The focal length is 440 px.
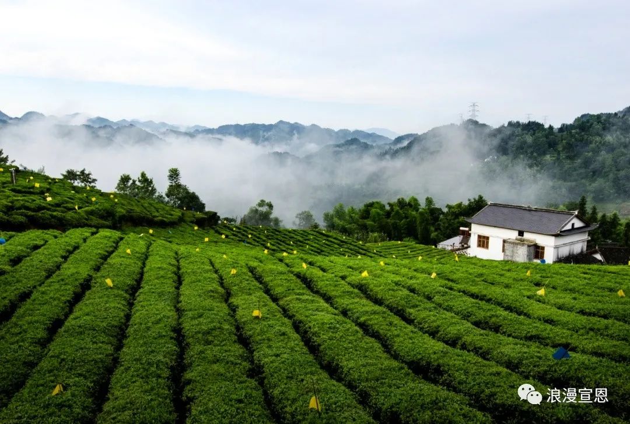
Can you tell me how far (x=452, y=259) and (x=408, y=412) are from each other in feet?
54.4

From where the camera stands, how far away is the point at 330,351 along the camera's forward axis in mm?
9969

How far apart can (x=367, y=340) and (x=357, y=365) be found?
53.3 inches

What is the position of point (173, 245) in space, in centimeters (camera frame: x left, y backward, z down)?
(725, -2234, 170)

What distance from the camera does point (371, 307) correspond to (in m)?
12.7

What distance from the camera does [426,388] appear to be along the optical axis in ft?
27.6

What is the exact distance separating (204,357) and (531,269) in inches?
528

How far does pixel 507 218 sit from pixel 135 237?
29.8 meters

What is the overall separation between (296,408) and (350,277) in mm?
8521

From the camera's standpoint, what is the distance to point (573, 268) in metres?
17.5

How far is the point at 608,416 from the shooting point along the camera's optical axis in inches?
292

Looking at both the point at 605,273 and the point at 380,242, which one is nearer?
the point at 605,273

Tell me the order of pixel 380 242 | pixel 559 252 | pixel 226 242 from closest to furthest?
pixel 226 242, pixel 559 252, pixel 380 242

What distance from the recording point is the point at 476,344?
1020 cm

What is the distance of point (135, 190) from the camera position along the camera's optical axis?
64750mm

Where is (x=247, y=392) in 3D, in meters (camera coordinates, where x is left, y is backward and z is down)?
(1.31, -8.39, 3.48)

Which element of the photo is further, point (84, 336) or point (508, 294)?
point (508, 294)

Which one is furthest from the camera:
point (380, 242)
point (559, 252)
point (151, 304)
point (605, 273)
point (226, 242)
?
point (380, 242)

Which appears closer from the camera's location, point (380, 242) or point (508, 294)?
point (508, 294)

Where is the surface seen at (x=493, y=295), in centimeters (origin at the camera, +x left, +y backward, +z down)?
(-556, -1360, 262)

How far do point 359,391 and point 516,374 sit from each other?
127 inches

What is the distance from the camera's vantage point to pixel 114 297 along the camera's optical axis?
1290 centimetres

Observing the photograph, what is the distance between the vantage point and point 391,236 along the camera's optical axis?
68.5 metres
